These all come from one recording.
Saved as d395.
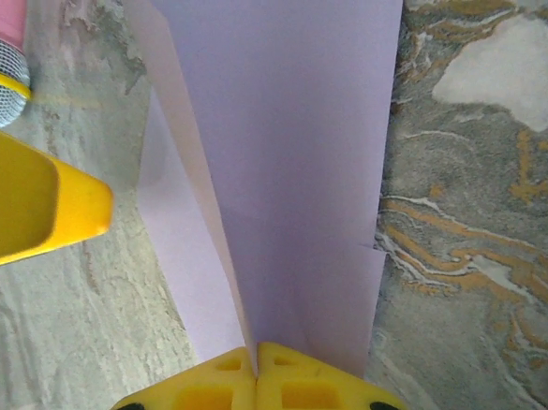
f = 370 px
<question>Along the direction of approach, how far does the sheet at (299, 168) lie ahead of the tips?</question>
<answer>That'd be 0.02 meters.</answer>
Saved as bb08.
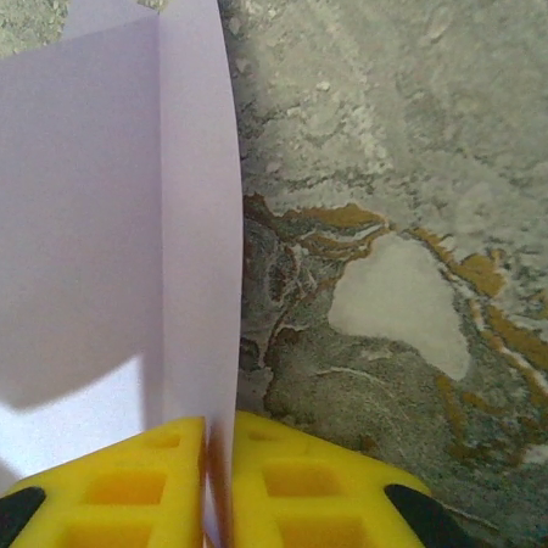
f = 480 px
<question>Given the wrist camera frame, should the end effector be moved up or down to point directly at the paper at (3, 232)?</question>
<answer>Up from the camera's view.</answer>
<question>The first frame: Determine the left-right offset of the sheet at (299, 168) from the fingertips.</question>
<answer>That's 0.01 meters right.</answer>
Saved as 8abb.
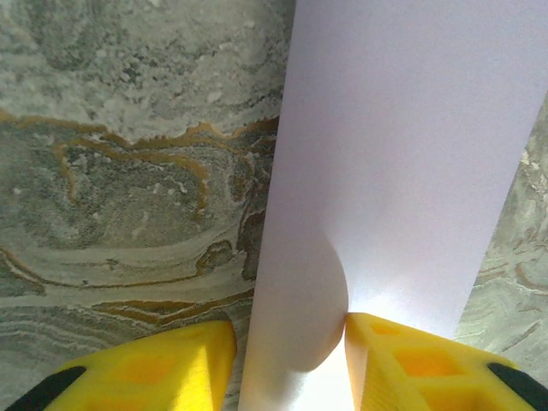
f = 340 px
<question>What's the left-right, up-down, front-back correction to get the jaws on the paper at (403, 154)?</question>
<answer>Move the gripper 0.03 meters right, 0.05 meters up and 0.02 meters forward.</answer>
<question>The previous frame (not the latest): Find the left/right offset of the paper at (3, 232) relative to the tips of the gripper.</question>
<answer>0.05 meters left or so.</answer>
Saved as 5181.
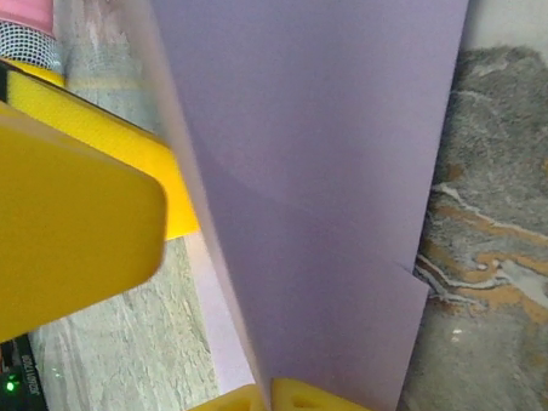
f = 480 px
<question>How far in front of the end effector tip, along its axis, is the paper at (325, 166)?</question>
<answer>0.02 meters more.</answer>
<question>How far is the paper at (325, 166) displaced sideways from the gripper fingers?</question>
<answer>Probably 0.01 meters right.</answer>
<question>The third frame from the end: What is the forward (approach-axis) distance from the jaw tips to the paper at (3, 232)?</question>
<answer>0.03 meters.</answer>
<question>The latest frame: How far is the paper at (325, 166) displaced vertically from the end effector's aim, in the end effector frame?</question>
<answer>Go 0.04 meters up.</answer>
